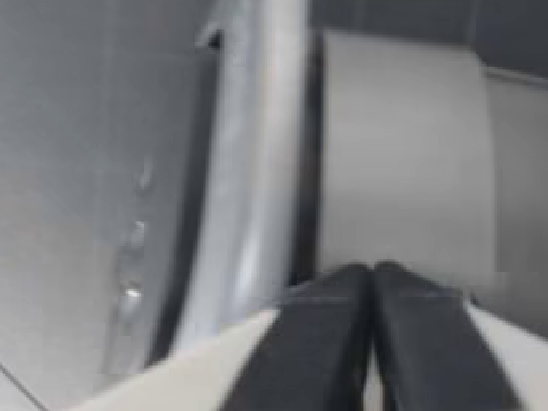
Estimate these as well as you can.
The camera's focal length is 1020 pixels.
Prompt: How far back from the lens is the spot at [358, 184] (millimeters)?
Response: 166 millimeters.

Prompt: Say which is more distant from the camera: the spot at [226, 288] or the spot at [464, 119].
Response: The spot at [464, 119].

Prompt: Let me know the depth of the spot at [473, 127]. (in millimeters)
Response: 179 millimeters.

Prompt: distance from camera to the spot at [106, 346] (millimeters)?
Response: 461 millimeters.

